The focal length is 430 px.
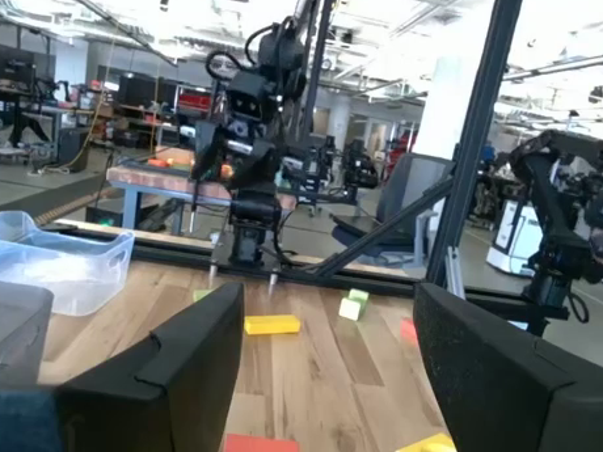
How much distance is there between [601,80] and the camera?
4489 millimetres

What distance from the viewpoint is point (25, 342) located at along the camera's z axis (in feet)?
1.12

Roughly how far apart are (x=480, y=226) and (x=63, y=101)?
495.5 cm

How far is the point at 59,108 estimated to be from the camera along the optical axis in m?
4.82

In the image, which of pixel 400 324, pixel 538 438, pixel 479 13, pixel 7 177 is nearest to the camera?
pixel 538 438

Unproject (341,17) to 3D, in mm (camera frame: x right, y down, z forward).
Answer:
(414, -2161, 4410)

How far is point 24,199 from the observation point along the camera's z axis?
3936 mm

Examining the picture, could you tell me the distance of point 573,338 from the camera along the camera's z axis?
10.241 feet

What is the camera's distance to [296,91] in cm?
56.6

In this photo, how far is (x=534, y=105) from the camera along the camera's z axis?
15.287 feet

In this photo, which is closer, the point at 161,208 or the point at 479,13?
the point at 161,208

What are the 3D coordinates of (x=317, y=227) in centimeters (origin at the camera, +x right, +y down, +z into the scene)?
(15.2, 1.3, 395.6)

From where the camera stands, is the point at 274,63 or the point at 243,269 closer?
the point at 274,63

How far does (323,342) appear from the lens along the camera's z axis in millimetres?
567

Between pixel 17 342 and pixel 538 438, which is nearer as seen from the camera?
pixel 538 438

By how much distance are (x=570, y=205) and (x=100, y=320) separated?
0.81 metres

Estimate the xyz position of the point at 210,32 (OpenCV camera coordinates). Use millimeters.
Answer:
(-996, -2120, 4635)

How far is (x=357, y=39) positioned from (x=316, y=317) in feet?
14.59

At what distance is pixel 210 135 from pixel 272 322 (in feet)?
0.85

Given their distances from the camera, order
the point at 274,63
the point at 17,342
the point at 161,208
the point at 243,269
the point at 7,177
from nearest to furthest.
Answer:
the point at 17,342 < the point at 274,63 < the point at 243,269 < the point at 161,208 < the point at 7,177

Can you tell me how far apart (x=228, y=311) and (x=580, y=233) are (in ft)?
2.91

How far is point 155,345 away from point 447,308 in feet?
0.19

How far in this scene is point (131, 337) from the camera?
49.4 centimetres
